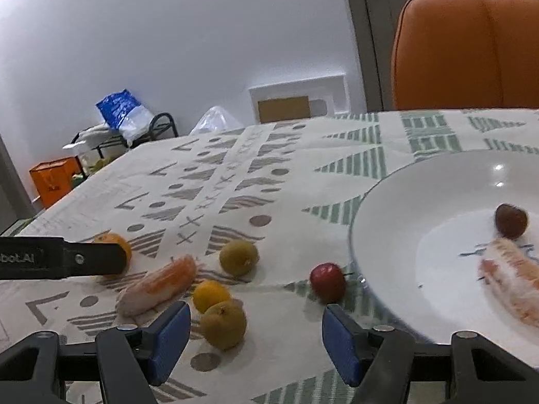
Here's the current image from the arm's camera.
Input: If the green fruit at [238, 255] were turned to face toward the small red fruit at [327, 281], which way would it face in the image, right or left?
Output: right
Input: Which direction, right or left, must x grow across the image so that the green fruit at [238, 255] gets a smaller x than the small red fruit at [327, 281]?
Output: right
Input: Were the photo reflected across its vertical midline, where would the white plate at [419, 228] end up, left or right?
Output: left
